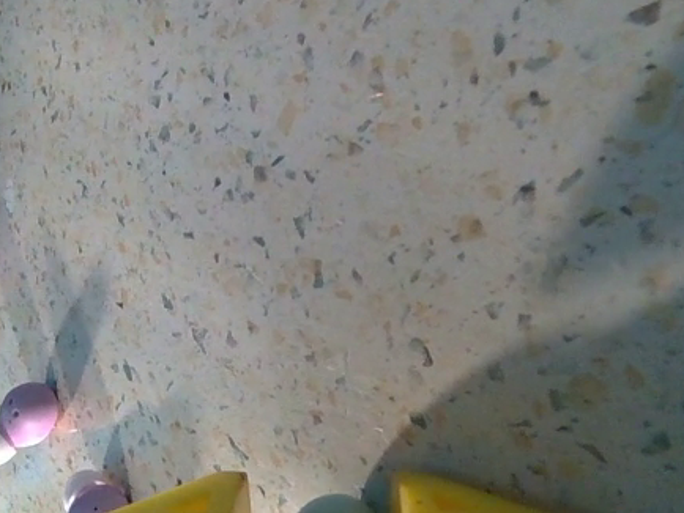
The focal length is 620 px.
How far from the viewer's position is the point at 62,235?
15.8 centimetres

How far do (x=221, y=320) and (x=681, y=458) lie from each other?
0.260 ft

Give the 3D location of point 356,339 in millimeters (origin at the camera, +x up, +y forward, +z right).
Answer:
(-13, 97, 2)

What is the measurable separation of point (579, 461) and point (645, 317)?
0.79 inches

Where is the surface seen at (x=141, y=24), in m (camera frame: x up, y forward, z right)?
(0.047, 0.124, -0.041)

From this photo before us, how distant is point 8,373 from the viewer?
0.643 feet

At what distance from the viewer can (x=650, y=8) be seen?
6.6 cm

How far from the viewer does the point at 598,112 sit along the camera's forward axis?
70mm

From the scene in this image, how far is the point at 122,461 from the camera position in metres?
0.152

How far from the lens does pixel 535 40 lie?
0.074m

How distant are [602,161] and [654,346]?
0.84 inches

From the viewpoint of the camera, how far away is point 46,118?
0.156 m

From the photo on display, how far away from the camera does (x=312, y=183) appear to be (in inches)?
3.90

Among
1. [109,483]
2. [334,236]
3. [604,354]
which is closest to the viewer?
[604,354]

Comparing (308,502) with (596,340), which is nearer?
(596,340)

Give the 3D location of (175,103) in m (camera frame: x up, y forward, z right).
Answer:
(0.030, 0.120, -0.033)

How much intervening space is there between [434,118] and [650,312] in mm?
36

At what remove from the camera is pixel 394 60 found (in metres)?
0.086

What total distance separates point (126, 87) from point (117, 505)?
99 mm

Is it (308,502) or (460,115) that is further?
(308,502)

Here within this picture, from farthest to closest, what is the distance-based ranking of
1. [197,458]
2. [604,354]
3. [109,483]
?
[109,483] → [197,458] → [604,354]

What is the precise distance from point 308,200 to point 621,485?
5.9 cm

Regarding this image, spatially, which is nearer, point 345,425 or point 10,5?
point 345,425
